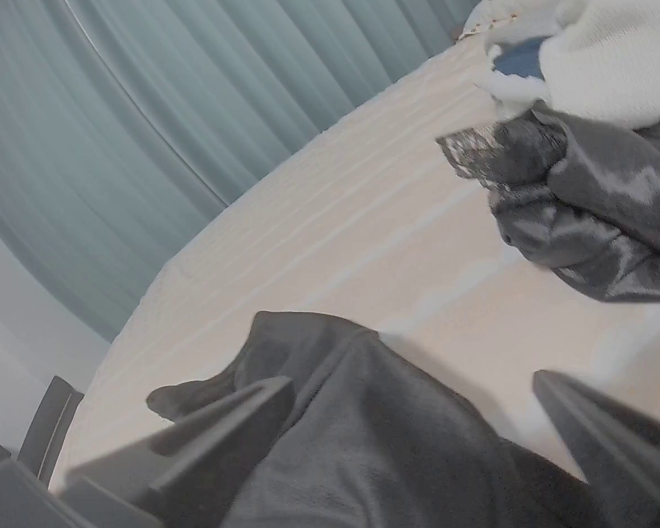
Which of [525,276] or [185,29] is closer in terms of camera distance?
[525,276]

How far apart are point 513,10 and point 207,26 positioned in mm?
1197

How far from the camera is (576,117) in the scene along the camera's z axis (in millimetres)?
81

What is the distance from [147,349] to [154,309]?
0.887 feet

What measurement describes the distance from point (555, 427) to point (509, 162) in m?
0.104

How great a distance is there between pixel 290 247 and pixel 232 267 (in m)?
0.165

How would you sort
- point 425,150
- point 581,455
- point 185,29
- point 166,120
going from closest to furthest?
point 581,455 → point 425,150 → point 185,29 → point 166,120

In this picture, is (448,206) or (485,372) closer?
(485,372)

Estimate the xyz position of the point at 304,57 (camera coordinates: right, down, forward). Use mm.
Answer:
(-149, -867, 1078)

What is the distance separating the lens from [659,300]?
0.206 feet

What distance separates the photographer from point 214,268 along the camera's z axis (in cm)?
55.5

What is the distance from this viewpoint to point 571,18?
0.297 feet

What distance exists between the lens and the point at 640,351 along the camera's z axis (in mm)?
62

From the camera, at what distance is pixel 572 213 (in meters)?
0.086

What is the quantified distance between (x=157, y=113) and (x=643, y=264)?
5.390ft

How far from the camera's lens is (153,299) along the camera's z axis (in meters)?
0.886

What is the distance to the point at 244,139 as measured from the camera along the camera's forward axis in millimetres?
1293

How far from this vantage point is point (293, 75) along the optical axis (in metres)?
1.125

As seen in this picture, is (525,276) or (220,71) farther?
(220,71)

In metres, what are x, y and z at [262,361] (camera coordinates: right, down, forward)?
(-0.046, 0.065, 0.194)

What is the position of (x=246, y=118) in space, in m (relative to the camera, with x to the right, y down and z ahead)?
(-0.407, -0.642, 1.236)

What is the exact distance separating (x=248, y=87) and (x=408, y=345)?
1.362 meters

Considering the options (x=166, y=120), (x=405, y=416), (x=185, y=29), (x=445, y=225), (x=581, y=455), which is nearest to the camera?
(x=581, y=455)
